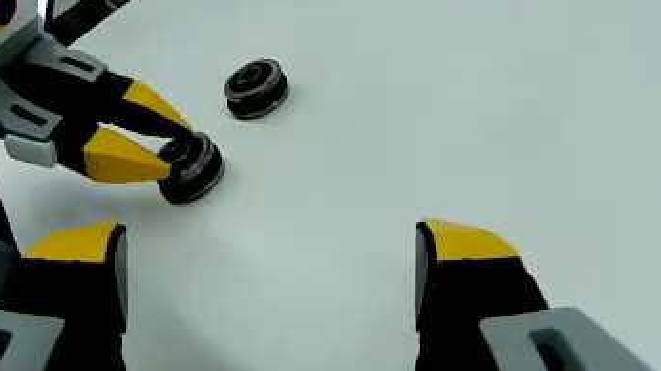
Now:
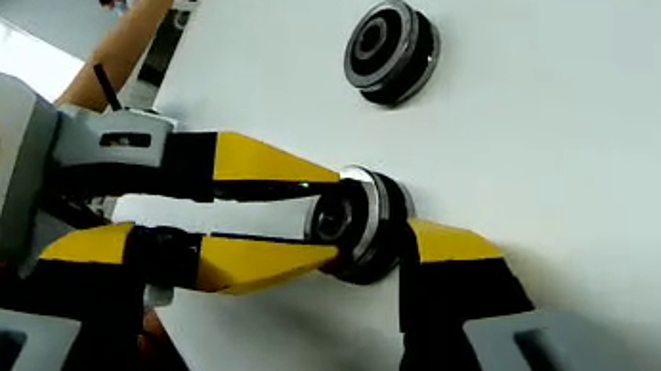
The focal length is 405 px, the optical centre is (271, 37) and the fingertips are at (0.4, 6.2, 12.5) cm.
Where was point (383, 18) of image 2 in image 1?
[261, 66]
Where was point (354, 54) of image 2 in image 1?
[235, 78]
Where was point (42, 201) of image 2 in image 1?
[2, 73]
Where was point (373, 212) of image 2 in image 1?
[200, 158]
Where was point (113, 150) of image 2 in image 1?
[65, 65]
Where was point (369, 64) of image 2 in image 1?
[239, 86]
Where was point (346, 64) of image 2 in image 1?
[228, 81]
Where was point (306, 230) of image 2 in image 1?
[159, 151]
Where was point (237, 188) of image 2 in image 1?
[133, 112]
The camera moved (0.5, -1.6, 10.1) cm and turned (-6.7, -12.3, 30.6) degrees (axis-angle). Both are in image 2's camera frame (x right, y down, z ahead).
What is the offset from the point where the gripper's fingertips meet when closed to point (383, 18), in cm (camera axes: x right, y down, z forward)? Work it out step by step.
Match in image 1: (261, 66)
Lens distortion: too large to triangulate
Depth ~ 16.6 cm
Right of the camera = (x - centre x) * depth / focal length = (383 - 271) * 16.6 / 405 = 4.6 cm
Down from the camera = (y - centre y) * depth / focal length = (18 - 37) * 16.6 / 405 = -0.8 cm
From the fingertips = (right, down, depth) - fingertips = (4.6, -0.8, 16.6) - (0.4, 6.2, 12.5) = (4.2, -7.0, 4.1) cm
Between the fingers? no
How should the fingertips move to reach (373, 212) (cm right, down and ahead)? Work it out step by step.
Match in image 1: (200, 158)
Lens distortion: large, but it mostly cancels out here
Corrected for the turn = (200, 158) rotated by (6.7, 12.3, -30.6) degrees = (342, 106)
Shift in y = 106 - 212 = -106 px
Pixels from centre = 106 - 37 = 69 px
Depth = (focal length * move down - pixels from centre * move ahead) / shift = (405 * (-1.6) - 69 * 10.1) / (-106) = (-648 - 696.9) / (-106) = -1344.9 / (-106) = 12.7 cm
Right of the camera ~ 3.5 cm
Down from the camera ~ 6.0 cm
From the fingertips = (right, down, depth) - fingertips = (3.5, 6.0, 12.7) - (0.4, 6.2, 12.5) = (3.1, -0.2, 0.2) cm
Between the fingers? maybe
